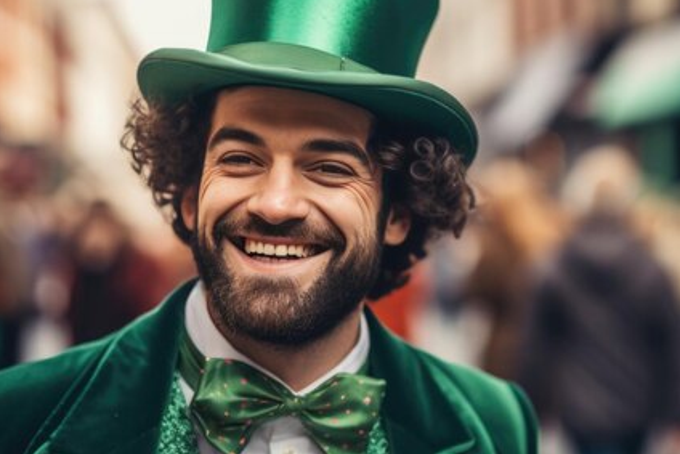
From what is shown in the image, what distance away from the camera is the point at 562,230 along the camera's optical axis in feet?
23.4

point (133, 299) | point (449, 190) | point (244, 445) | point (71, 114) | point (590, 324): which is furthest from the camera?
point (71, 114)

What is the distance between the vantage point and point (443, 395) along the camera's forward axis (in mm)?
2040

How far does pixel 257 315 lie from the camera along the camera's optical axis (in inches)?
70.3

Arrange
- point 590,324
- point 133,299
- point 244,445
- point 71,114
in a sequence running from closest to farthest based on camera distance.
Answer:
point 244,445
point 590,324
point 133,299
point 71,114

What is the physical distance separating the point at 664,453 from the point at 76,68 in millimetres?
60280

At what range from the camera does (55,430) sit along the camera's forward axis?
1.79 meters

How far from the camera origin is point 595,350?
4612mm

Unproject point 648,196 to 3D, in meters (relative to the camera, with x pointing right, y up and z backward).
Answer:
(3.28, 0.32, -10.06)

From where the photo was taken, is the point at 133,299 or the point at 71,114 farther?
the point at 71,114

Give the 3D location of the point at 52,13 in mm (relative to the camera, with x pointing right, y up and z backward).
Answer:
(-15298, 11344, -51283)

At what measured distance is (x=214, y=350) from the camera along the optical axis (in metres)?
1.93

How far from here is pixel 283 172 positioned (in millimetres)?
1778

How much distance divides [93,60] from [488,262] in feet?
253

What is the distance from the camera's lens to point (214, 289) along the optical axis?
1830 mm

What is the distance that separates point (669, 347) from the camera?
15.3 ft

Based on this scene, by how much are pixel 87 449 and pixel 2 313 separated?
5.32 meters

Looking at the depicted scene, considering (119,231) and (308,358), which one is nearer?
(308,358)

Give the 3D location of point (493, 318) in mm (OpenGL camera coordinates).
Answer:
(1021, -609, -6346)

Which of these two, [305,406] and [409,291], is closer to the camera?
[305,406]

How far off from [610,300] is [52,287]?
29.4ft

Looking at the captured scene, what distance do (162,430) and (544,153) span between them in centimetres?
1595

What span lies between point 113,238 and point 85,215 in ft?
0.71
